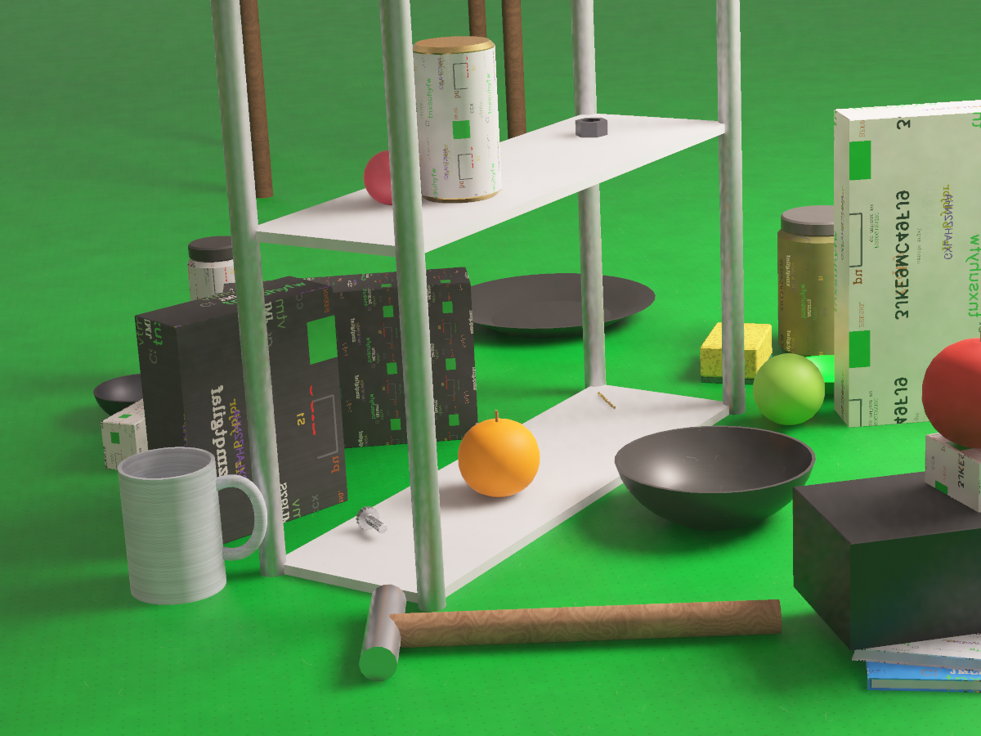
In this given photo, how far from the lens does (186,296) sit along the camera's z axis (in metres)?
2.488

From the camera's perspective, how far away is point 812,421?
1928mm

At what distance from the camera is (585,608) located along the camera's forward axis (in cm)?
147.9

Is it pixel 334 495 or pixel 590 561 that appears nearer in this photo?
pixel 590 561

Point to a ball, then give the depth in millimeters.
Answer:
[789, 389], 1883 millimeters

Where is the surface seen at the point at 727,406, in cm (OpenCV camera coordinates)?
(22.6, 3.6, 195.8)

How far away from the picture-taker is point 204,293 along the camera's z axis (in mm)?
2083

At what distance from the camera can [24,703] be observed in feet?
4.700

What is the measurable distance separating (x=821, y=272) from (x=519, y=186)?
0.524 meters

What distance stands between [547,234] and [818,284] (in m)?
0.679

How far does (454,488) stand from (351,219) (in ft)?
1.009

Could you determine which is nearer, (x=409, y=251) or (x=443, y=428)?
(x=409, y=251)

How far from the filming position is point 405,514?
172.4cm

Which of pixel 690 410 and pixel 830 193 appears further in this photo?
pixel 830 193

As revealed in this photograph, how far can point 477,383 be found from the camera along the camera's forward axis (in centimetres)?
209.5

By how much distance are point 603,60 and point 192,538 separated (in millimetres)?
2695

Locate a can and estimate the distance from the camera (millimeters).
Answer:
(457, 118), 1588 millimeters

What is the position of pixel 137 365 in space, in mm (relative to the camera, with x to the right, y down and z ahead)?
(-379, -2, 2214)

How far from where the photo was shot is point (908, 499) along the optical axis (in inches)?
57.29
